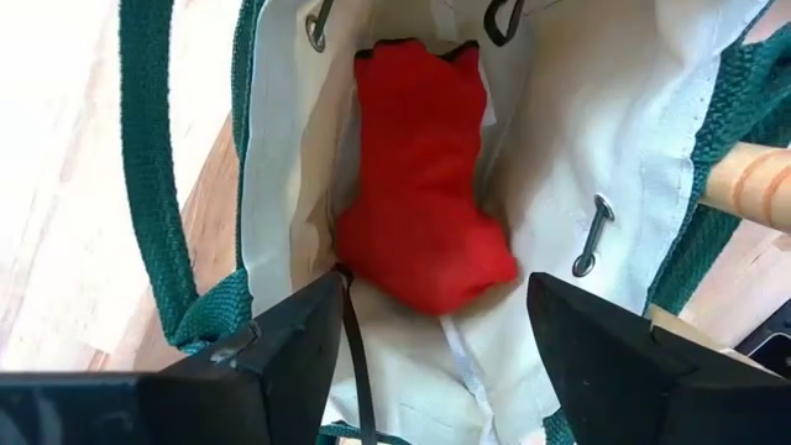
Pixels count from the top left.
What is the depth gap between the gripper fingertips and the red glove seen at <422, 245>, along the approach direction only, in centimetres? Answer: 7.9
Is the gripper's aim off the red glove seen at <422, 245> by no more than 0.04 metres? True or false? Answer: True.
